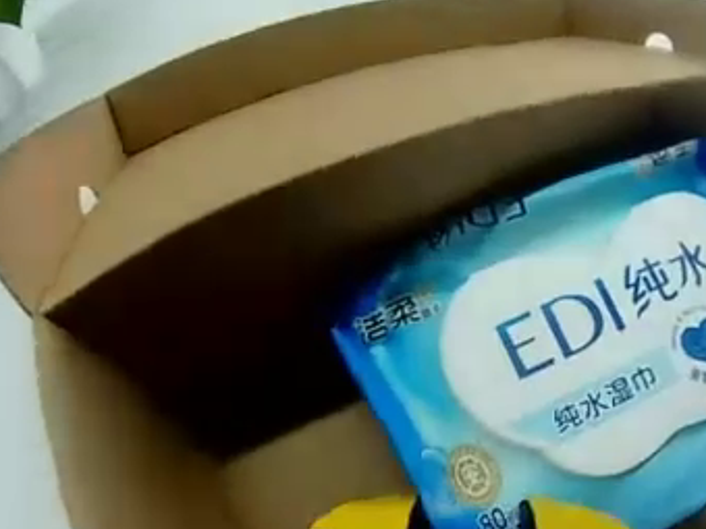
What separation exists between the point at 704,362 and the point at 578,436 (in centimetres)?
4.6

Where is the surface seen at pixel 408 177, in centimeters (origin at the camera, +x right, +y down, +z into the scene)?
(1.3, -2.2, 10.8)

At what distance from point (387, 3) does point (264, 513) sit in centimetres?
24.8

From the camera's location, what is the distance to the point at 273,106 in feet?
0.634

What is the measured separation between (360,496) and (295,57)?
0.206 m

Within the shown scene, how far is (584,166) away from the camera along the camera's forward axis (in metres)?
0.130

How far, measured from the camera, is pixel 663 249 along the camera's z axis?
0.355ft

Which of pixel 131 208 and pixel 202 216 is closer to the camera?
pixel 202 216

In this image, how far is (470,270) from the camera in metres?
0.124

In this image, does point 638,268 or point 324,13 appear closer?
point 638,268

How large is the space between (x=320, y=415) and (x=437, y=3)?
224 millimetres

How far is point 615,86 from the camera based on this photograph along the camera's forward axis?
0.356ft

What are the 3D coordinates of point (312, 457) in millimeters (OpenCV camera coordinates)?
(-17, 68, 146)

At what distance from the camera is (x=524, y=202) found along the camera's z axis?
0.123 metres

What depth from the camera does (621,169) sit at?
0.119 m

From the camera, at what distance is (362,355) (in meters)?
0.124

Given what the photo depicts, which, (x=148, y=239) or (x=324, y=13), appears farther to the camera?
(x=324, y=13)

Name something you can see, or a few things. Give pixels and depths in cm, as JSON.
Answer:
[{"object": "wipes pack", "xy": [611, 359], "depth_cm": 10.3}]
